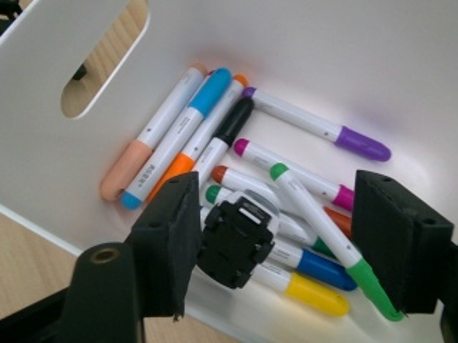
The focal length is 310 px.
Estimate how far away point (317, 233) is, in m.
0.23
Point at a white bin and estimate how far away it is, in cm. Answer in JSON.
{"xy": [427, 72], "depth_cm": 19.5}
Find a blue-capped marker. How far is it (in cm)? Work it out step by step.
Location: (206, 97)
Edge pixels: (125, 206), (227, 69)
Size in the image = sqrt((227 - 125)^2 + (206 - 69)^2) = 171 px
Actual size: about 13.6 cm
Distance = focal length * actual size / size in the image = 310 * 13.6 / 171 = 24.7 cm
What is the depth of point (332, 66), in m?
0.23
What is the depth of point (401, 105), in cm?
23.0
